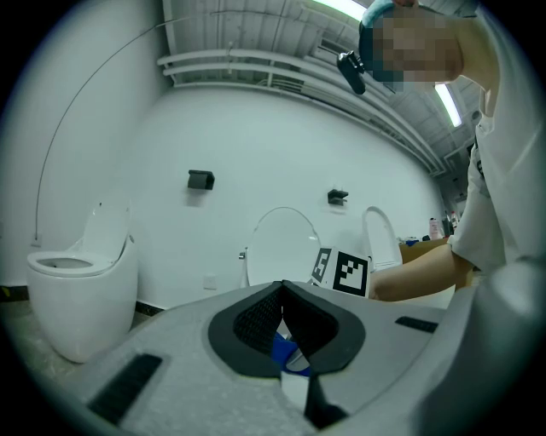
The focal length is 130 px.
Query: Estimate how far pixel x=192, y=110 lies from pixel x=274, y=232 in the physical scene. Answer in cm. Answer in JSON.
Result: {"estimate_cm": 159.2}
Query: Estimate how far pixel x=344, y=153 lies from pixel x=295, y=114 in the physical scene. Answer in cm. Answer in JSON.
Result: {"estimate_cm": 72.8}
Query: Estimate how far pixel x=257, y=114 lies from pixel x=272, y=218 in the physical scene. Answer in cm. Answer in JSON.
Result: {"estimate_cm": 122.8}
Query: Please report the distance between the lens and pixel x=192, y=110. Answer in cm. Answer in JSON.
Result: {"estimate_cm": 100.5}
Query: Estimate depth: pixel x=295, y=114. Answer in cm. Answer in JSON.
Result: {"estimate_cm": 126.7}
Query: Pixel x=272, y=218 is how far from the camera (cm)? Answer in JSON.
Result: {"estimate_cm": 63.3}
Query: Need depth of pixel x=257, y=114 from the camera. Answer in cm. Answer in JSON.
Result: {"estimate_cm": 114.5}
